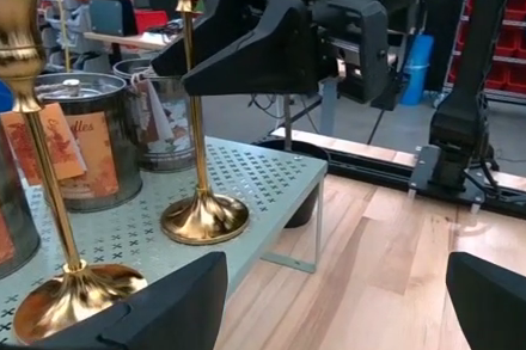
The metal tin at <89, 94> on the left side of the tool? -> yep
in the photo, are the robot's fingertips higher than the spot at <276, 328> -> yep
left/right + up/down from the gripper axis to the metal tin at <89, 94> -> 16.9 cm to the left, 3.6 cm up
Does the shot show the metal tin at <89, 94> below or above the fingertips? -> above
